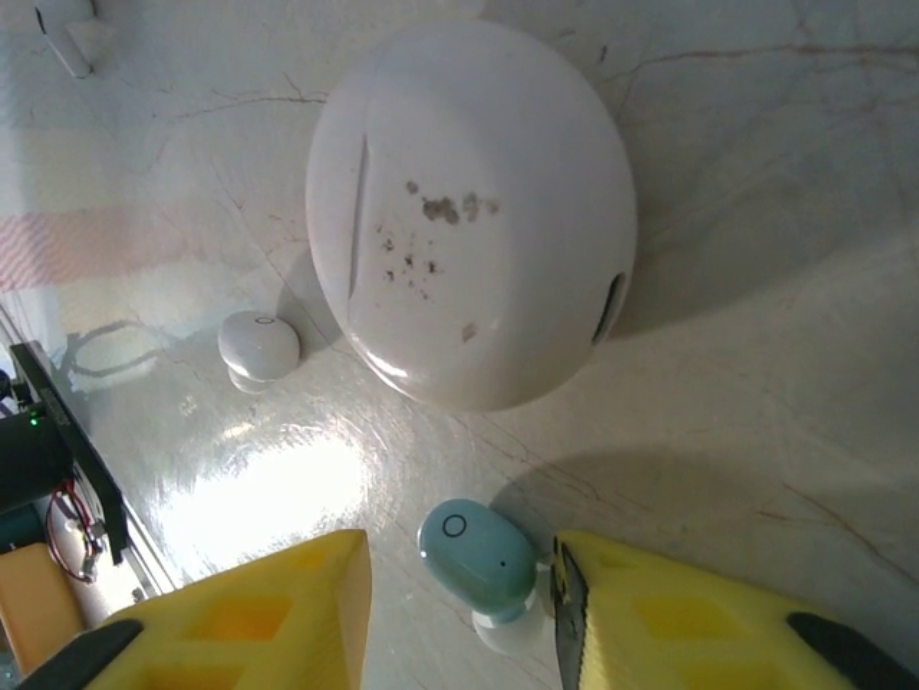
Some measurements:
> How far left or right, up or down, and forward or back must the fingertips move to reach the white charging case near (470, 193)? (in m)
right by 0.000 m, up by 0.061 m, back by 0.008 m
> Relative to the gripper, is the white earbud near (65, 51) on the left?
yep
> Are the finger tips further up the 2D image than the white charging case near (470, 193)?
nope
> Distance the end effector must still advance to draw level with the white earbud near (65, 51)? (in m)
0.125 m
